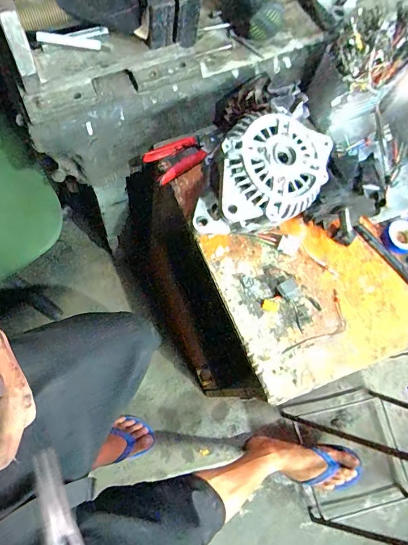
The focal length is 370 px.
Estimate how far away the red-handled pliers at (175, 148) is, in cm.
58.6
